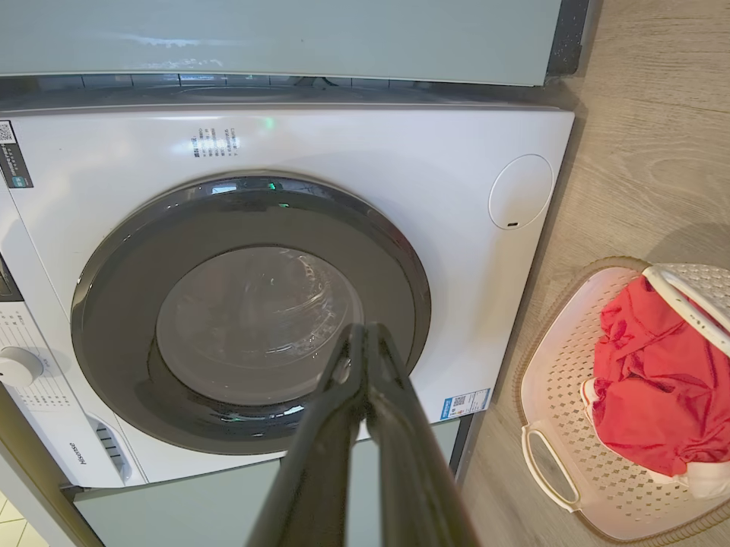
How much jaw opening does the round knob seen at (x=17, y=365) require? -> 2.1 inches.
